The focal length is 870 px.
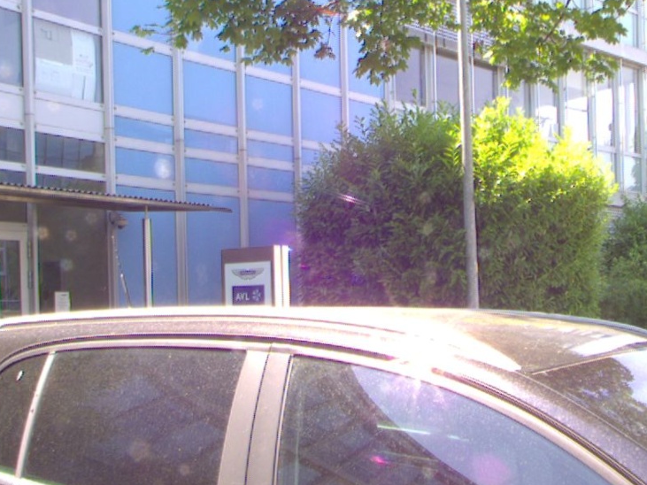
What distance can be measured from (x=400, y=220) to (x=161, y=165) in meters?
3.62

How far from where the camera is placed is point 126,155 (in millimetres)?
12002

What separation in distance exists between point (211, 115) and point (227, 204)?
4.24ft

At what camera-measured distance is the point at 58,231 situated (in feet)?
40.6

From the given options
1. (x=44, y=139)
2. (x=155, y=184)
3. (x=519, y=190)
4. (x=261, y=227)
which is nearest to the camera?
(x=519, y=190)

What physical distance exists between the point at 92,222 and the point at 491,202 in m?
5.37

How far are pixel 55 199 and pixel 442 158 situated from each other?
479 centimetres

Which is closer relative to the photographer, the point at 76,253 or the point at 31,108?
the point at 31,108

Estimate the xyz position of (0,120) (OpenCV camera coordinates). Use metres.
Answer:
(-3.79, -1.36, 10.51)

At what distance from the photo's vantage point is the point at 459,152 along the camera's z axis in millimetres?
10954

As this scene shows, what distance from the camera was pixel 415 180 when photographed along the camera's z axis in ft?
35.3

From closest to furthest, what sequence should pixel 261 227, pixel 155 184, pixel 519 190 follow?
1. pixel 519 190
2. pixel 155 184
3. pixel 261 227

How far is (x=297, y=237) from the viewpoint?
1300 centimetres

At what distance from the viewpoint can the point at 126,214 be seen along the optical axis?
11.9 m

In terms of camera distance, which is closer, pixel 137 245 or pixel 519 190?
pixel 519 190

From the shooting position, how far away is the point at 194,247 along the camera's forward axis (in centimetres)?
1281

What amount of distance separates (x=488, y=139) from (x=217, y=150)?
4.15 metres

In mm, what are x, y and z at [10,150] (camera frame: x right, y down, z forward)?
(-4296, -1200, 12231)

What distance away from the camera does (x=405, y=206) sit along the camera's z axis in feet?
36.4

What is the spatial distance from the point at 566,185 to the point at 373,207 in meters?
2.61

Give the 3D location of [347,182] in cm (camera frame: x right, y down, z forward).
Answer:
(33, -75, 1152)

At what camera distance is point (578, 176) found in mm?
11816

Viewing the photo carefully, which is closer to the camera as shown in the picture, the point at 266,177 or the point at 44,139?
the point at 44,139
